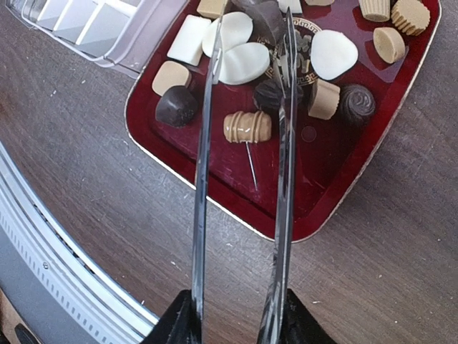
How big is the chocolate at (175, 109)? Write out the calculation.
Actual span ≈ 2.8 cm
Endpoints: (168, 125), (186, 88)
Span in pixels = √((186 - 168)² + (125 - 88)²) = 41 px
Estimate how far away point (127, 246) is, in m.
0.206
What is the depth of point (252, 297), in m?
0.184
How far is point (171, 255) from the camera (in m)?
0.196
